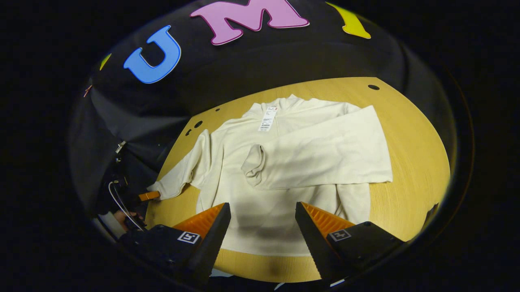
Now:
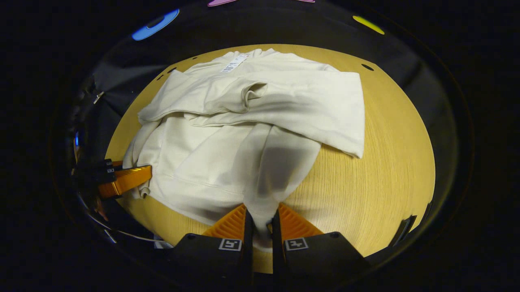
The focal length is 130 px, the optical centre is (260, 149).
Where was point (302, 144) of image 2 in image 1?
[354, 189]
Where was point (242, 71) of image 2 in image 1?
[282, 131]
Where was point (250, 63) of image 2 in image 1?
[283, 118]
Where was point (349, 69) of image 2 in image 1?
[362, 99]
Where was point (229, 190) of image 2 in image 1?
hidden
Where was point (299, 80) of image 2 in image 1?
[335, 133]
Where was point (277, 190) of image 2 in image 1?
hidden
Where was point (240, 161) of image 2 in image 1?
hidden
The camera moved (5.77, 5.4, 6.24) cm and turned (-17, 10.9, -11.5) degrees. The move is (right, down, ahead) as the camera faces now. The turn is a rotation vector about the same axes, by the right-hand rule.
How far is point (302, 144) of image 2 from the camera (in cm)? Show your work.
Same point in image 1: (354, 189)
Lens distortion: too large to triangulate
Depth by eye ≈ 15.0 cm
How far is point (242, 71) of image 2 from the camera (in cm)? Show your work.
Same point in image 1: (282, 131)
Lens distortion: too large to triangulate
Depth by eye ≈ 26.0 cm
